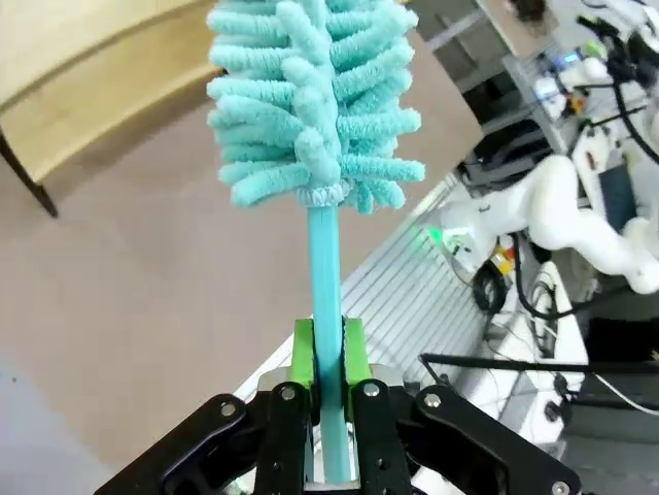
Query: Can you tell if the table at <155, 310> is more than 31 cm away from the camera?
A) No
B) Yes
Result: B
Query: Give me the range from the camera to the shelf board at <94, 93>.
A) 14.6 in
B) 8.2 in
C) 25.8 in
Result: A
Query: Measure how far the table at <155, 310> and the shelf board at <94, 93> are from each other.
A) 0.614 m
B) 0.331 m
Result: B
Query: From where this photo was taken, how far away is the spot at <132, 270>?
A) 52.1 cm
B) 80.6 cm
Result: A
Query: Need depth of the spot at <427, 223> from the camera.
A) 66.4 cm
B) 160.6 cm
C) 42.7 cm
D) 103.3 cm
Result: D
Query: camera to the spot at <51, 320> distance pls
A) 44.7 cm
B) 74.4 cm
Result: A
